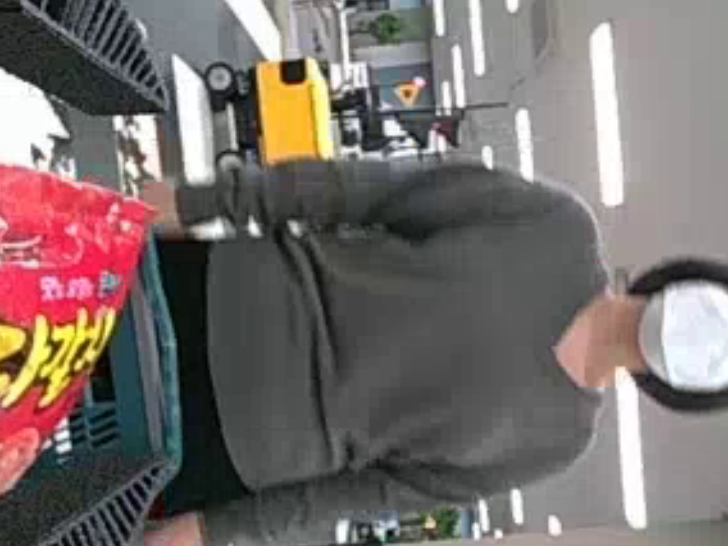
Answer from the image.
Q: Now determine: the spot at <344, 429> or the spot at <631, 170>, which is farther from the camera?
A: the spot at <631, 170>
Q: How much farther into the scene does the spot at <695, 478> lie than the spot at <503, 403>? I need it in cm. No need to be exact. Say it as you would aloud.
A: two hundred forty-three centimetres
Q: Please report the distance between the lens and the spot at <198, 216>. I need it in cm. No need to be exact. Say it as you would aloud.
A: ninety-eight centimetres
